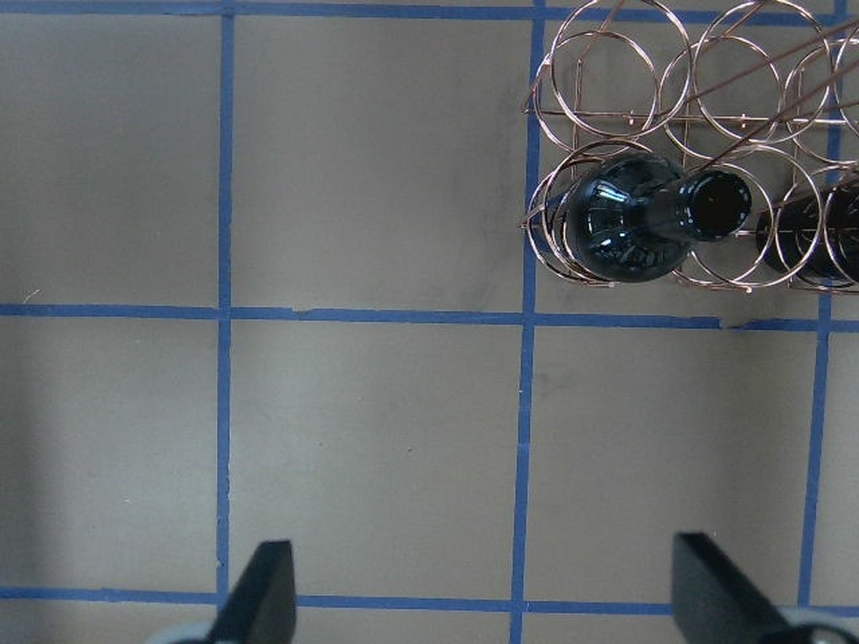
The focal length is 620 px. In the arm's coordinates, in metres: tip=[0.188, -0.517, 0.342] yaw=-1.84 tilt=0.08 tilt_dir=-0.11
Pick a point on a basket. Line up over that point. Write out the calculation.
Basket: pixel (631, 66)
Where the gripper would land: (454, 388)
Error right in the picture ≈ 0.143 m
Error up in the picture ≈ 0.253 m
Picture right, in the arm's axes = (cos(yaw), sin(yaw)) = (cos(-1.84), sin(-1.84)) = (-0.266, -0.964)
Picture up, in the arm's axes = (-sin(yaw), cos(yaw)) = (0.964, -0.266)
Move = error right · picture right + error up · picture up = 0.143 · (-0.266, -0.964) + 0.253 · (0.964, -0.266) = (0.206, -0.205) m
Goal = tip + move = (0.188, -0.517) + (0.206, -0.205) = (0.394, -0.722) m
Distance to move = √(0.206² + (-0.205)²) = 0.291 m
Lined up already (within 0.02 m)? 0.291 ≥ 0.02, so no
